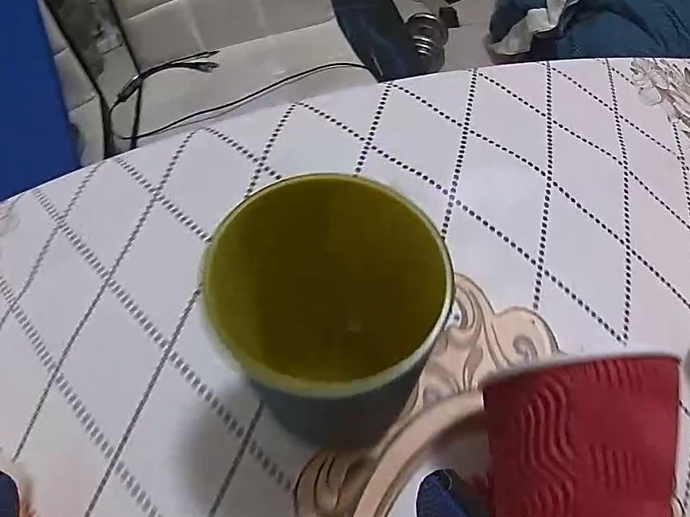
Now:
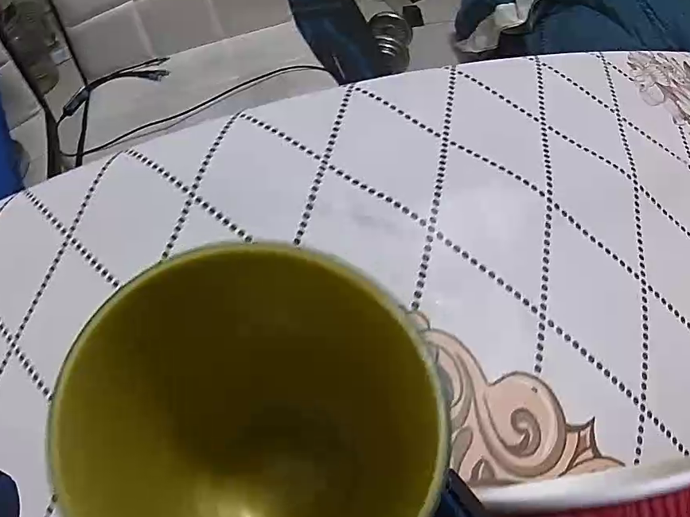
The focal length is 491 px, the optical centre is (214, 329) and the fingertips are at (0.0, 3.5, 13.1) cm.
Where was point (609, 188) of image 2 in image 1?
[603, 173]
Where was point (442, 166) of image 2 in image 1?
[462, 149]
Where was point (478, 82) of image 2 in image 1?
[495, 82]
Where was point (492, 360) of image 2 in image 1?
[498, 297]
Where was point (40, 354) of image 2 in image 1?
[132, 287]
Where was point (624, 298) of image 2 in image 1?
[611, 259]
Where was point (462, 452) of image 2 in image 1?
[474, 366]
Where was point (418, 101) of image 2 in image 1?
[444, 97]
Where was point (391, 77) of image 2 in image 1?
[424, 76]
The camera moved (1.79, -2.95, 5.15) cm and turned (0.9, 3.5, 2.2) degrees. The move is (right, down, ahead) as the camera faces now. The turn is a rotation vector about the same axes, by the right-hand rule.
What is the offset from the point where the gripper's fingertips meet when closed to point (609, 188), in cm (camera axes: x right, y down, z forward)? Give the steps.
Match in image 1: (603, 173)
Lens distortion: too large to triangulate
Depth ≈ 18.4 cm
Right of the camera ≈ 20.4 cm
Down from the camera ≈ -7.3 cm
From the fingertips = (right, down, depth) - fingertips = (20.4, -7.3, 18.4) - (0.0, 3.5, 13.1) = (20.4, -10.8, 5.3) cm
If I closed now, would that point be between the fingertips? no
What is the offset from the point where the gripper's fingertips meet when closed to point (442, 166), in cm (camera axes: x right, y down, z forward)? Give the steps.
Match in image 1: (462, 149)
Lens distortion: too large to triangulate
Depth ≈ 20.9 cm
Right of the camera ≈ 11.0 cm
Down from the camera ≈ -7.9 cm
From the fingertips = (right, down, depth) - fingertips = (11.0, -7.9, 20.9) - (0.0, 3.5, 13.1) = (11.0, -11.4, 7.8) cm
If I closed now, would that point be between the fingertips? no
